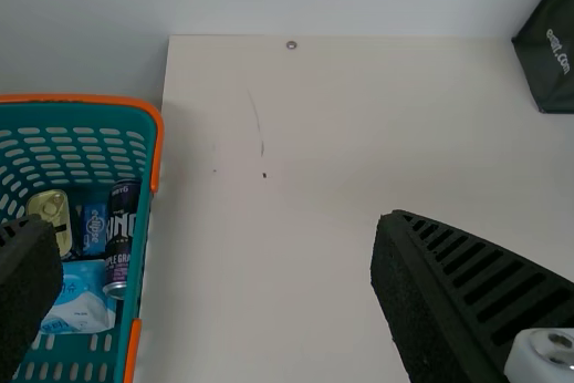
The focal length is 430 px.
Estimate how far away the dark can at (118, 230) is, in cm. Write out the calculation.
Actual size ~ 15.8 cm
Edge pixels: (108, 296), (126, 179)
Apparent size = sqrt((126 - 108)**2 + (296 - 179)**2) = 118 px
Depth = focal length * actual size / apparent size = 430 * 15.8 / 118 = 57.6 cm
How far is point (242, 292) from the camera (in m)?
0.44
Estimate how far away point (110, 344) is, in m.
0.54
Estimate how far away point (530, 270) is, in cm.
8.2
